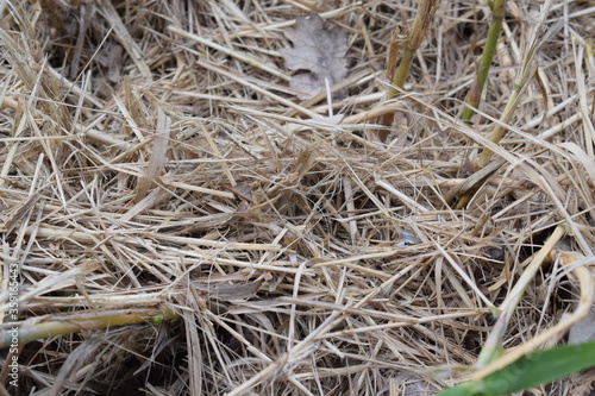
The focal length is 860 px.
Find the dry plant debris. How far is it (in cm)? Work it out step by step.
Pixel: (314, 55)
Edges: (313, 14), (317, 93)
Apparent size = √((317 - 313)² + (93 - 14)²) = 79 px
True size ≈ 4.8 cm
Depth = focal length · true size / apparent size = 860 · 4.8 / 79 = 52.3 cm
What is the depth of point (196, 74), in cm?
52.0
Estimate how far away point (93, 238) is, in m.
0.404
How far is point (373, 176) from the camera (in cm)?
43.9
